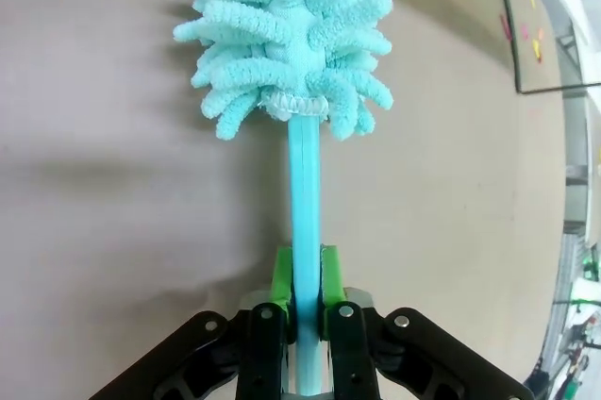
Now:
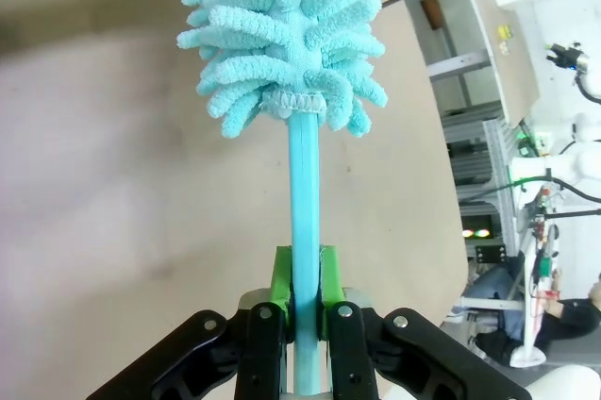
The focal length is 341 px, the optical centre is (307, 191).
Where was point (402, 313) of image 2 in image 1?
on the gripper
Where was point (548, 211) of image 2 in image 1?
[587, 340]
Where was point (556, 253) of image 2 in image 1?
[580, 383]
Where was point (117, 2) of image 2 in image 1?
out of view
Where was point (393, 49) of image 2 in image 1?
[550, 129]
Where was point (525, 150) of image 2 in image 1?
[589, 273]
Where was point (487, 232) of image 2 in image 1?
hidden
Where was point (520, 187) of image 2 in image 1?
[576, 306]
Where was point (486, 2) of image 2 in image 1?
[596, 120]
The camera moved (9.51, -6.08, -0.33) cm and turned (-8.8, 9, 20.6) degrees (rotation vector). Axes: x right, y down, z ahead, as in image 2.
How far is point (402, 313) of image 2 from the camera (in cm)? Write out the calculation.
Same point in image 1: it moves with the camera, so can't triangulate
Depth: about 10.2 cm
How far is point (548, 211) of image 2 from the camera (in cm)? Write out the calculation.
Same point in image 1: (587, 340)
Lens distortion: too large to triangulate
Depth: about 139.0 cm
